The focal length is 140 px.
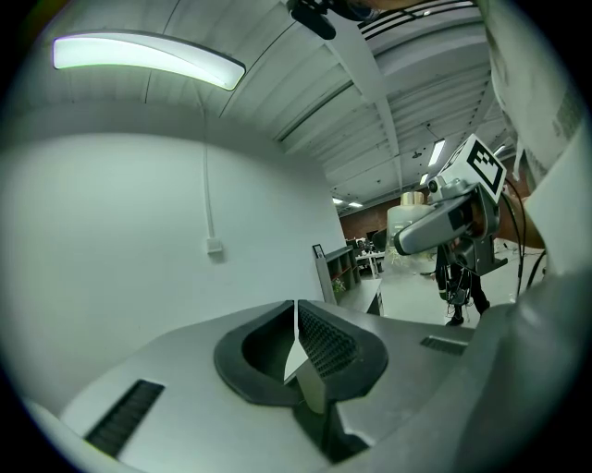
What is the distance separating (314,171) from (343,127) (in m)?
0.75

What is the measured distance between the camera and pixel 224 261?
0.82 metres

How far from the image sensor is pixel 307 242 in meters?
1.47

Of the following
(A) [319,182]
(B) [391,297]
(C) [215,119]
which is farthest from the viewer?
(B) [391,297]

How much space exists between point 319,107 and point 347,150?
1.07 metres

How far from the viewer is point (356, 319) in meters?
0.07

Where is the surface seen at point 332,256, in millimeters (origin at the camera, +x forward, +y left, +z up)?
(1585, -416, -242)

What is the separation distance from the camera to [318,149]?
1.92 meters

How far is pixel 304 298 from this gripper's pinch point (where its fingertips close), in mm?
1250

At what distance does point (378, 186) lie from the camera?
397.7 centimetres

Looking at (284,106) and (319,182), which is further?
(319,182)

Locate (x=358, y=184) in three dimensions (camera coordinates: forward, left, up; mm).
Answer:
(3571, -1713, 1431)

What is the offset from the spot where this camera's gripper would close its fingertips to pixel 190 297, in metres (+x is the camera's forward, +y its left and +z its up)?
(0.507, 0.590, -0.288)

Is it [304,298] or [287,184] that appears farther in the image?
[287,184]

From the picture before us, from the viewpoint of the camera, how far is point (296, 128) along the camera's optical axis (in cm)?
140.2

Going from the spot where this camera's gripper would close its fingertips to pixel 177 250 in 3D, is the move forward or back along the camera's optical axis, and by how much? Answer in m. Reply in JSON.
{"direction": "forward", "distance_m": 0.518}

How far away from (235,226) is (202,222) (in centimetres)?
22.6

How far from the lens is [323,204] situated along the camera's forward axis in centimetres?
193.2

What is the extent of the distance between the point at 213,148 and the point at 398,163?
3.32m

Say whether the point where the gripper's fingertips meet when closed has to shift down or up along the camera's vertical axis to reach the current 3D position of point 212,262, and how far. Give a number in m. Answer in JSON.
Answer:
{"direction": "down", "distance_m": 0.111}

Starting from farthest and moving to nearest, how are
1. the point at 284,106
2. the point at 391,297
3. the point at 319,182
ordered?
the point at 391,297
the point at 319,182
the point at 284,106

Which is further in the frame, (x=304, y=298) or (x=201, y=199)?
(x=304, y=298)

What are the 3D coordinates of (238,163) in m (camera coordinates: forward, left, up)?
(1.051, 0.493, 0.605)

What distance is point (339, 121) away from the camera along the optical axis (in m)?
1.43

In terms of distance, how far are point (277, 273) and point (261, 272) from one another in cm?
14.4

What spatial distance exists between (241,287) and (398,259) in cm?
92.2

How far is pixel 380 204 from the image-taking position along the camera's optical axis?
14.995ft
